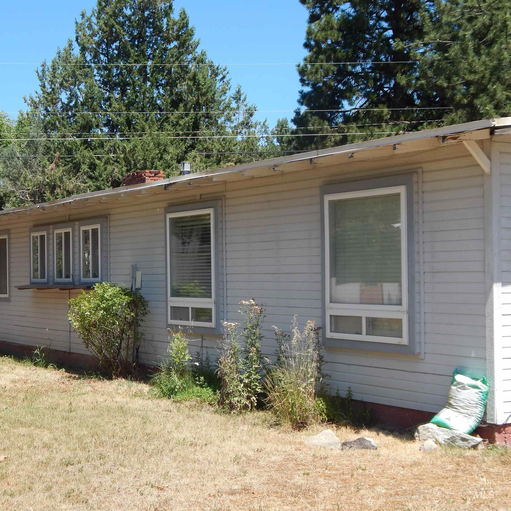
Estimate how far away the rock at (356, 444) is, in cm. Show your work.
Opposite edges: (340, 444), (376, 444)
Physical size ~ 30.4 cm
Apparent size = 376 - 340 = 36 px
Focal length ~ 960 px
Depth = focal length * physical size / apparent size = 960 * 30.4 / 36 = 810.7 cm
